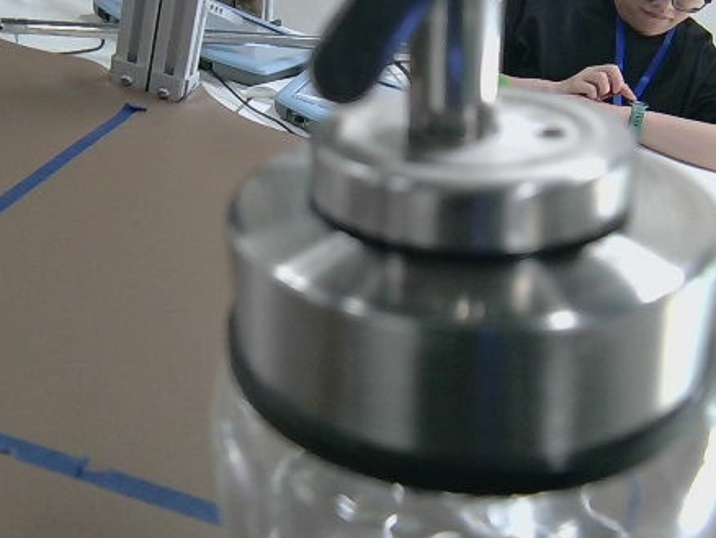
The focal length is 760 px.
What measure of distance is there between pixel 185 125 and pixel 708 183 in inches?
36.01

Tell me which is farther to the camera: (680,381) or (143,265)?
(143,265)

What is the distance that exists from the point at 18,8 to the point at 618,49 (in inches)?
40.37

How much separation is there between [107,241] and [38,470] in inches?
6.78

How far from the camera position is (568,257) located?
235 mm

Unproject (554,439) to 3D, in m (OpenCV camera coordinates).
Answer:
(0.059, 0.051, 0.230)

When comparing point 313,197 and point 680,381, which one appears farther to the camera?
point 680,381

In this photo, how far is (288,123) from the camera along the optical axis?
0.931 m

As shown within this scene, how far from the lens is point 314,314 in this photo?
218 mm

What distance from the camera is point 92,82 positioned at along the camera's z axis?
0.629m

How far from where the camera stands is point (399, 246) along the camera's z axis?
0.222m

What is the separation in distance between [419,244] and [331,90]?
0.170 ft

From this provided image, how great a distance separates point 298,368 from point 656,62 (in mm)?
1356

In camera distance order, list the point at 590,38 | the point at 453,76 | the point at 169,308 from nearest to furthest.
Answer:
the point at 453,76 < the point at 169,308 < the point at 590,38

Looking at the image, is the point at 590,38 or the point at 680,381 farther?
the point at 590,38

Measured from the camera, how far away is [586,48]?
1.394 m

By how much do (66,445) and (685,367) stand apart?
0.255 meters

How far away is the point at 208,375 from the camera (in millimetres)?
382

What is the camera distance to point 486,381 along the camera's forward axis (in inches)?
8.39

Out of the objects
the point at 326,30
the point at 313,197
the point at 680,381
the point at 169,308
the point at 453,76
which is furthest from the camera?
the point at 169,308

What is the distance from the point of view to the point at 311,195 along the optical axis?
0.245 meters

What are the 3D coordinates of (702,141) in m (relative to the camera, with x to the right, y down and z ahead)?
(0.581, -0.215, 1.254)

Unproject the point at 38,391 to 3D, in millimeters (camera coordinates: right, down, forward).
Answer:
(-142, 54, 343)
